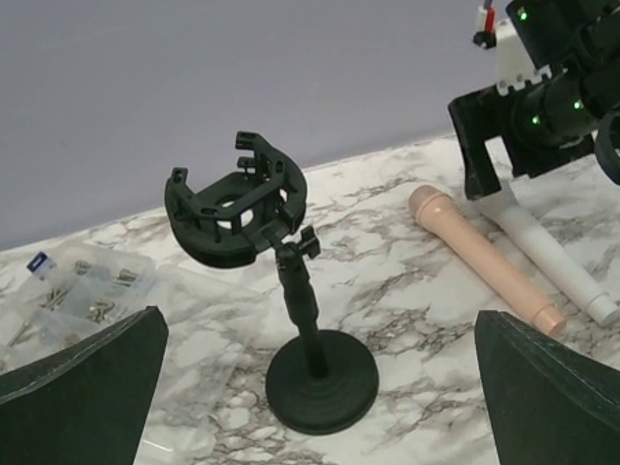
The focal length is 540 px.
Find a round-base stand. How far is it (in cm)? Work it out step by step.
Position in the image: (313, 405)
Opposite edges: (266, 382), (377, 382)
Span in pixels = 377 − 266 = 111 px
Physical span ≈ 10.6 cm
Distance = focal length × physical span ÷ span in pixels = 540 × 10.6 ÷ 111 = 51.6 cm
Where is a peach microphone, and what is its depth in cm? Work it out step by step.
Position in the image: (432, 209)
Opposite edges: (414, 190), (557, 334)
Span in pixels = √((557 − 414)² + (334 − 190)²) = 203 px
Physical span ≈ 23.0 cm
Distance = focal length × physical span ÷ span in pixels = 540 × 23.0 ÷ 203 = 61.2 cm
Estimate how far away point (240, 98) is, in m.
0.67
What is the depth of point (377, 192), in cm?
71.3
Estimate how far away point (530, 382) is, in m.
0.11
